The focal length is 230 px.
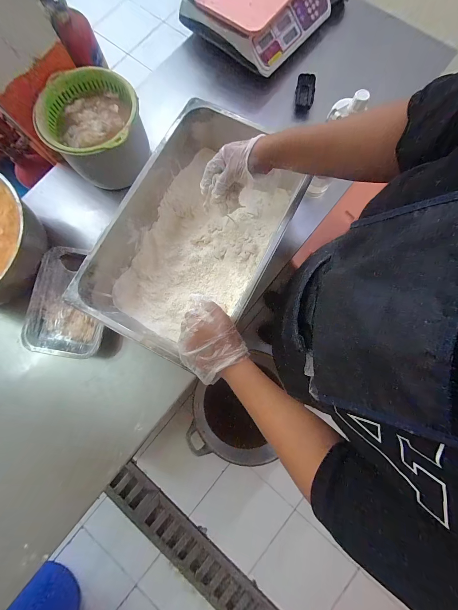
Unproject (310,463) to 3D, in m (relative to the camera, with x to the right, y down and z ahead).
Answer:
(0.111, 0.216, 0.317)

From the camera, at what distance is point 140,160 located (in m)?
0.62

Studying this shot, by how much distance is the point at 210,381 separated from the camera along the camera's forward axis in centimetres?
40.2

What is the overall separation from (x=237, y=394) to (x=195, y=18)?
1.04m

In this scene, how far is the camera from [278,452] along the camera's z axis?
33.4 centimetres

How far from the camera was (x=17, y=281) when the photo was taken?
581 millimetres

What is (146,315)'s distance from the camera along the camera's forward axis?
0.56 m

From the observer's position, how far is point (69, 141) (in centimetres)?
55.5

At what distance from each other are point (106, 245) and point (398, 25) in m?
1.03

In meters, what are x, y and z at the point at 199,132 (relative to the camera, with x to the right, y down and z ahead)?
(-0.074, -0.424, 0.571)

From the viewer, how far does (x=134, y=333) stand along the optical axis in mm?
453

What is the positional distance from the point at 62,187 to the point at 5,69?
0.25 metres

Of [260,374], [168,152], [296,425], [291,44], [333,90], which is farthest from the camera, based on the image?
[333,90]

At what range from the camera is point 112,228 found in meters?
0.49

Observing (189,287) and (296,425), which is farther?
(189,287)

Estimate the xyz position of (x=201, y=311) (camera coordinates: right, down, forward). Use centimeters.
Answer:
(-5.0, 1.1, 42.3)

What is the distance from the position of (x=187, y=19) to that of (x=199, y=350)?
1.00 metres

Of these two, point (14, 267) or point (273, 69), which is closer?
point (14, 267)

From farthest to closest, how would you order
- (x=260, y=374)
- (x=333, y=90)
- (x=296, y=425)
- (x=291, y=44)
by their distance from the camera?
(x=333, y=90), (x=291, y=44), (x=260, y=374), (x=296, y=425)

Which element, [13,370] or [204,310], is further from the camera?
[13,370]

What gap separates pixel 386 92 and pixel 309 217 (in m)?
0.56

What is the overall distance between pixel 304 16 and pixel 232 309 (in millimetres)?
885

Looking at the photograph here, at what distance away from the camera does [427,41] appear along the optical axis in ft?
2.25
